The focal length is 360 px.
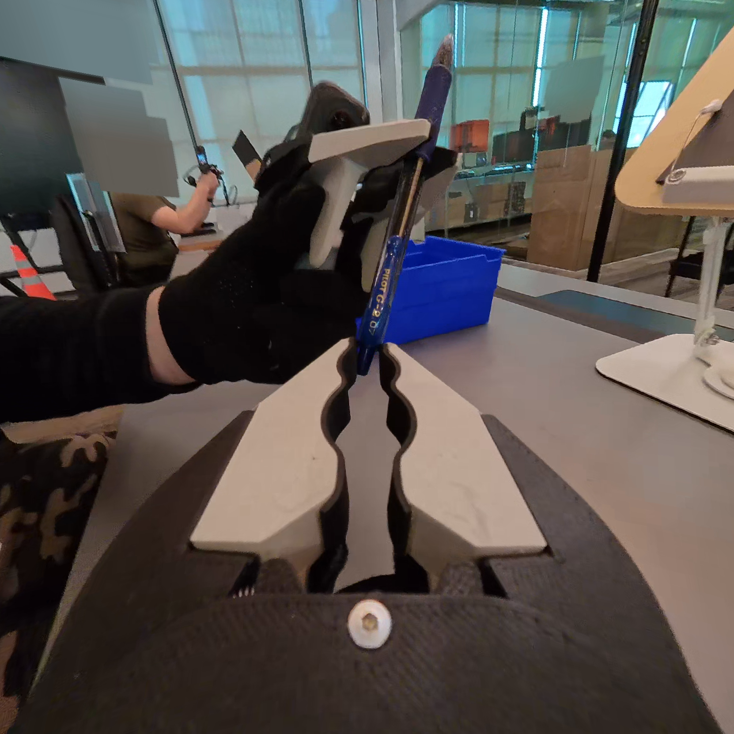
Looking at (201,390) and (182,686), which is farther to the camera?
(201,390)

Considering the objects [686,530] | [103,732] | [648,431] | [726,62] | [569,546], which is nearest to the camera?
[103,732]

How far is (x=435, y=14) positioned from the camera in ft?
15.088

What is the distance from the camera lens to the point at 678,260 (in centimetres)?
169.1

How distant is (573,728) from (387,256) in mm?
138

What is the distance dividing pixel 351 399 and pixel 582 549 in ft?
1.042

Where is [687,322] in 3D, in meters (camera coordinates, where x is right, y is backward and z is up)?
(0.417, -0.461, 0.057)

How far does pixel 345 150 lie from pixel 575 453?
26.1 cm

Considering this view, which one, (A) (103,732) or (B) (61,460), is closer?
(A) (103,732)

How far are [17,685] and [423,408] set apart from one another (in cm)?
30.2

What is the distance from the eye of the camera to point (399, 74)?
4489 millimetres

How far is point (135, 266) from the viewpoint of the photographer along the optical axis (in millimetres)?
1949

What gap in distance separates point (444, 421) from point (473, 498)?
0.079 feet

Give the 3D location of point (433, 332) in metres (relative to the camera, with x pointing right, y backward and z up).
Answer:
(0.094, -0.498, 0.047)

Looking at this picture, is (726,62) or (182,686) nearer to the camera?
(182,686)

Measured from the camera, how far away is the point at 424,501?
0.070 metres

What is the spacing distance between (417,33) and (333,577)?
6.053 meters

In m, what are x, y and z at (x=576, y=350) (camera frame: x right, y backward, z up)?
(0.250, -0.421, 0.018)

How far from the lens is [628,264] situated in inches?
126.47

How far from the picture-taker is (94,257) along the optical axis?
6.260ft

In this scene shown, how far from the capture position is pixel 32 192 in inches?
110.45

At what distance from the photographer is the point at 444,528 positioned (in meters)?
0.065

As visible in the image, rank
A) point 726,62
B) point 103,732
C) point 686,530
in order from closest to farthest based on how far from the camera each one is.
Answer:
1. point 103,732
2. point 686,530
3. point 726,62
